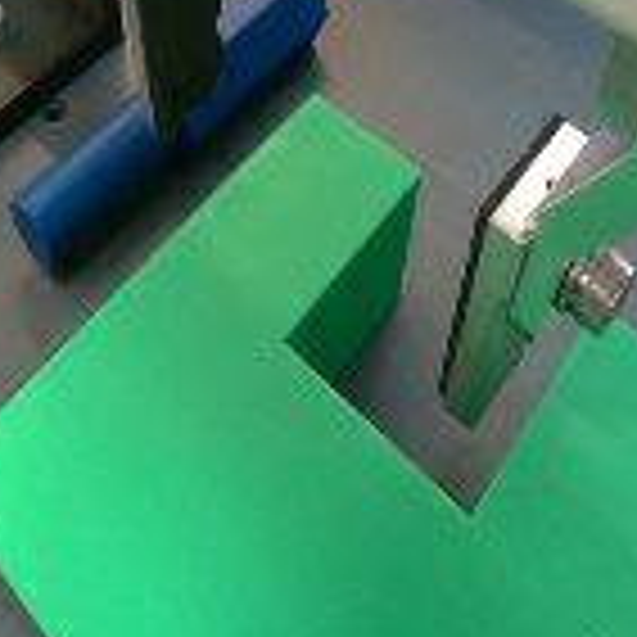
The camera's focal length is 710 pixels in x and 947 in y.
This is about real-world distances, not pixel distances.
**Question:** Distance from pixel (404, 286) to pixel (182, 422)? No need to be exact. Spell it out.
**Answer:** seventy-four millimetres

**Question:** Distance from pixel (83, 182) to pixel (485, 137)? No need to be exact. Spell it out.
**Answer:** one hundred ten millimetres

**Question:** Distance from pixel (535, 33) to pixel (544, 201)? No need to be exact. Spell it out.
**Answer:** one hundred thirty millimetres

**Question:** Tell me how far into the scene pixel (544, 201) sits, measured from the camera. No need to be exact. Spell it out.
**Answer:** one hundred thirteen millimetres

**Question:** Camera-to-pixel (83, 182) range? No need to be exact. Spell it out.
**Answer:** one hundred sixty-six millimetres

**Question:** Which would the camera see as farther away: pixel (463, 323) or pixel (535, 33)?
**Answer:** pixel (535, 33)

